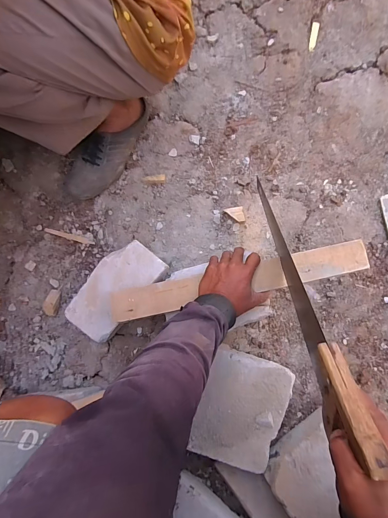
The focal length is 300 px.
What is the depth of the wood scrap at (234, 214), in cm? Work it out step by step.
Edge pixels: (223, 212), (243, 212)
Actual size ≈ 4.4 cm
Size in the image = 243 − 223 = 20 px
Depth = focal length × actual size ÷ size in the image = 300 × 4.4 ÷ 20 = 66.0 cm
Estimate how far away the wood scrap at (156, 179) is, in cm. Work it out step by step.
Edge pixels: (143, 180), (166, 177)
Actual size ≈ 5.1 cm
Size in the image = √((166 − 143)² + (180 − 177)²) = 23 px
Depth = focal length × actual size ÷ size in the image = 300 × 5.1 ÷ 23 = 66.5 cm
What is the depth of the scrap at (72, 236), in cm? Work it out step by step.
Edge pixels: (44, 230), (94, 243)
Actual size ≈ 11.6 cm
Size in the image = √((94 − 44)² + (243 − 230)²) = 52 px
Depth = focal length × actual size ÷ size in the image = 300 × 11.6 ÷ 52 = 66.9 cm
